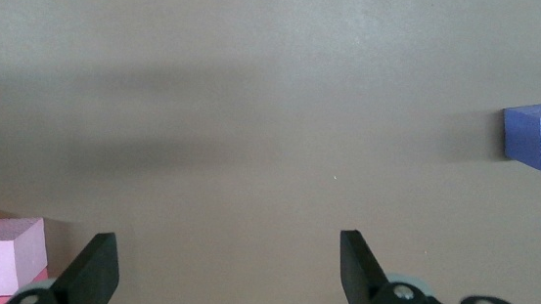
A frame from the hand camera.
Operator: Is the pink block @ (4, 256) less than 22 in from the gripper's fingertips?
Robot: yep
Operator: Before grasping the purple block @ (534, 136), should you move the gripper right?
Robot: yep
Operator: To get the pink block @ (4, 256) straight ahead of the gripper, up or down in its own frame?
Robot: down
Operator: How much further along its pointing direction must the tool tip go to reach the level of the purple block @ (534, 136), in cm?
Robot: 23.4 cm
